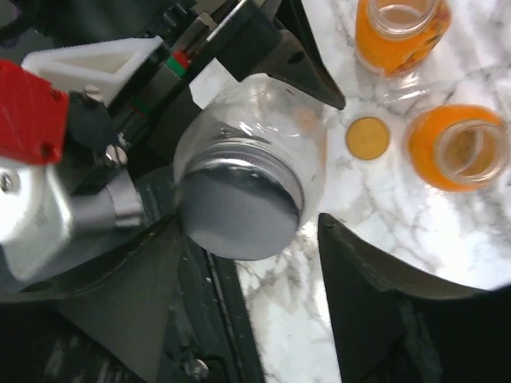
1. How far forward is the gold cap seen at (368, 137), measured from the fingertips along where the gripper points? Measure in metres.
0.145 metres
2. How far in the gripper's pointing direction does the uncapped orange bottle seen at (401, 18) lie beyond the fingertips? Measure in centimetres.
12.2 centimetres
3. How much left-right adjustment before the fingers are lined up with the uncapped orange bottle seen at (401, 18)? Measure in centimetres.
9.0 centimetres to the right
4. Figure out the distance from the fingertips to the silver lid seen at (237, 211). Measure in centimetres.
1.6 centimetres
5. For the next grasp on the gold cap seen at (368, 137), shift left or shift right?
Right
